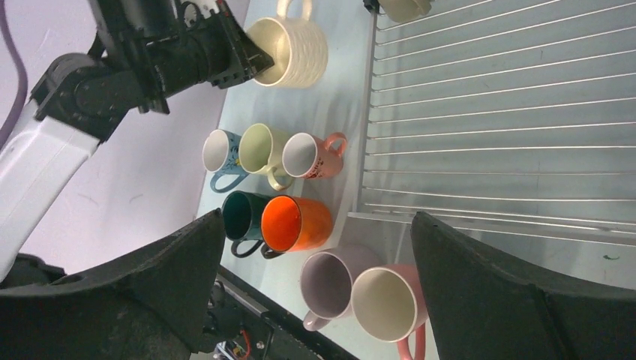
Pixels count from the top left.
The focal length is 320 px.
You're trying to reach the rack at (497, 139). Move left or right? right
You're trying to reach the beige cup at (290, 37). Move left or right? left
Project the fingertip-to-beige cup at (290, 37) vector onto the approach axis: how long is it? around 32.2 cm
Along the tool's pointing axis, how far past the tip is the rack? around 21.4 cm
